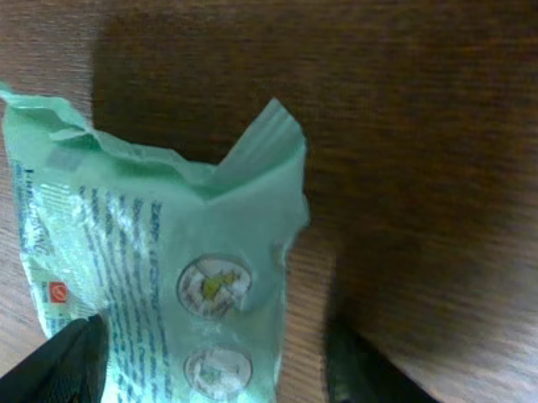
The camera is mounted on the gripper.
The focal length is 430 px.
- How much should the end effector move right or left, up or down, and forward or back to get to the green packet @ [158, 233]?
(A) left by 0.009 metres, up by 0.030 metres, back by 0.003 metres
(B) left by 0.009 metres, down by 0.030 metres, back by 0.003 metres
- A
